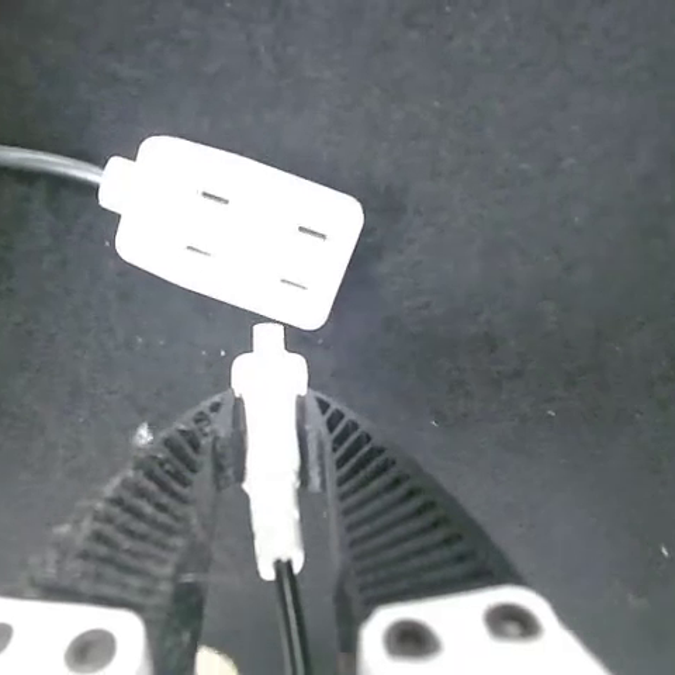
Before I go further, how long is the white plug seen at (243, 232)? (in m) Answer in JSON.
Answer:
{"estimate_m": 0.058}
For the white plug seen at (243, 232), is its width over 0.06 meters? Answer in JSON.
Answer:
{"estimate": false}
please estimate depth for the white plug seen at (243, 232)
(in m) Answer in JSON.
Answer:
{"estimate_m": 0.135}
